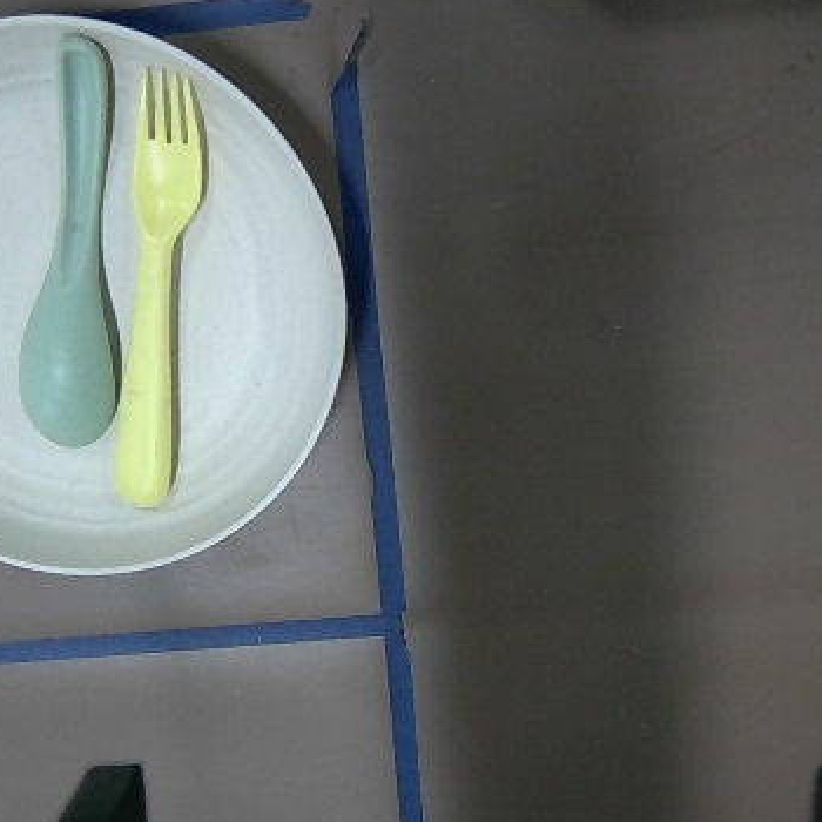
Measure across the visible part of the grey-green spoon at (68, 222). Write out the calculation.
Physical size ~ 14.9 cm
Opposite edges: (68, 36), (68, 445)
Size in pixels = 445 - 36 = 409 px
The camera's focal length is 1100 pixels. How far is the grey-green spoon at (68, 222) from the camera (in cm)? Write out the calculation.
Depth = focal length * physical size / size in pixels = 1100 * 14.9 / 409 = 40.1 cm
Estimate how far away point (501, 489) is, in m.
0.434
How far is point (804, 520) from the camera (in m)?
0.434
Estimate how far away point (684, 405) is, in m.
0.420
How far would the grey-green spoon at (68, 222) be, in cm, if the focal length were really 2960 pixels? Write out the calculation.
Depth = focal length * physical size / size in pixels = 2960 * 14.9 / 409 = 107.8 cm
